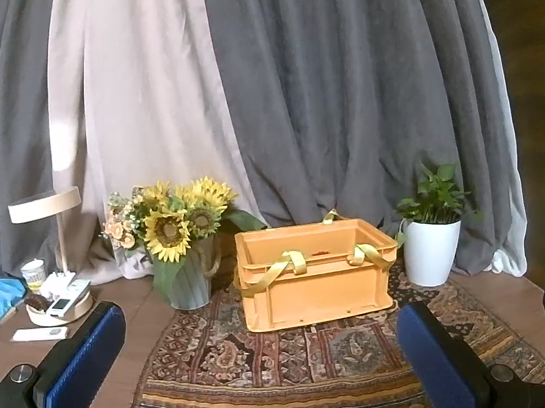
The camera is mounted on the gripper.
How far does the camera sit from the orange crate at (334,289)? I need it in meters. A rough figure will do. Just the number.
0.59
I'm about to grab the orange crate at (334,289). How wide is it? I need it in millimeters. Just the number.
286
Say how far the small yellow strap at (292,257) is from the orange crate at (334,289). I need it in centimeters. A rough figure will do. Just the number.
11
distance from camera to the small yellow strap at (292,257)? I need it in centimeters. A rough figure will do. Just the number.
55
